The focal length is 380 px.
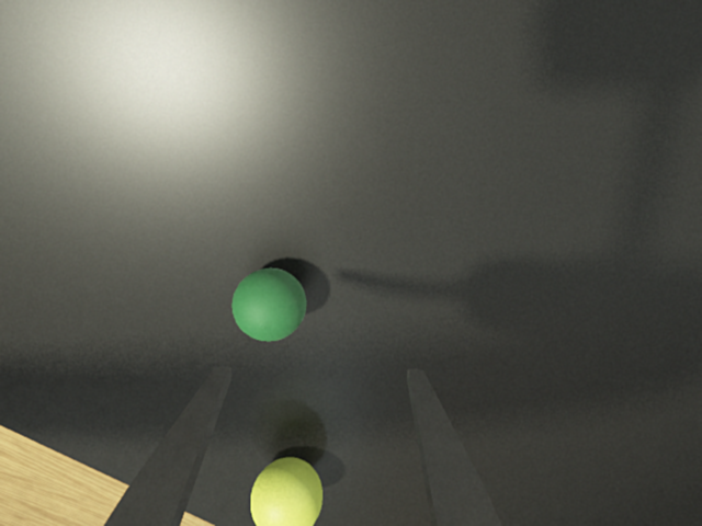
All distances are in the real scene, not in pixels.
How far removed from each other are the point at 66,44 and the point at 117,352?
0.635 ft

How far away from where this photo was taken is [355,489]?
0.348 meters

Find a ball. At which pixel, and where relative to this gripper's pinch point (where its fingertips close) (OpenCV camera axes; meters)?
(269, 305), offset (-0.031, -0.023, 0.046)

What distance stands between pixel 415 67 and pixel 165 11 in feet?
0.388

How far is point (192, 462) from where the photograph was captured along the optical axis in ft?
0.389

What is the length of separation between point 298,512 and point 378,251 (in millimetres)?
205

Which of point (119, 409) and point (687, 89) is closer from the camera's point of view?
point (687, 89)

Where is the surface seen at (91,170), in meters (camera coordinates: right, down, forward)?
(-0.143, -0.051, 0.209)

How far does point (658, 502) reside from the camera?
0.353m

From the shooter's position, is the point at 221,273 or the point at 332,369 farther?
the point at 332,369

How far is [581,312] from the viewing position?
252 millimetres

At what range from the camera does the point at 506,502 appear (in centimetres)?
35.5

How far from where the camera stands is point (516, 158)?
0.204 meters

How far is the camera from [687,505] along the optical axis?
1.166ft

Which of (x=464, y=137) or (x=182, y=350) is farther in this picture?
(x=182, y=350)

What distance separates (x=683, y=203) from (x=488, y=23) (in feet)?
0.499

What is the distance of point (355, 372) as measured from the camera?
27.9 cm

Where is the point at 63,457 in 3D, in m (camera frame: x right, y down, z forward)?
(-1.077, 0.728, 1.420)
